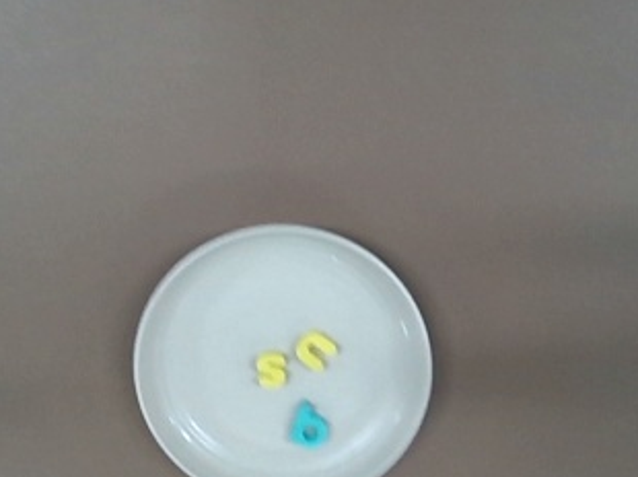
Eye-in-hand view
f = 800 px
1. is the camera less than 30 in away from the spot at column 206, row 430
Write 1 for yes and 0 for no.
1
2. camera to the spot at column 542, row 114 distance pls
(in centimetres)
That's 52.3 cm.
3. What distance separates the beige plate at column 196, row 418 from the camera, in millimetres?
Approximately 549 mm.
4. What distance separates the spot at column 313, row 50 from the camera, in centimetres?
Its depth is about 51.7 cm.
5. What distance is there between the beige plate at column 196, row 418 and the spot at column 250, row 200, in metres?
Looks like 0.157 m.
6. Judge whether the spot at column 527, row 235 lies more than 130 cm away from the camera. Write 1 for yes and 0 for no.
0
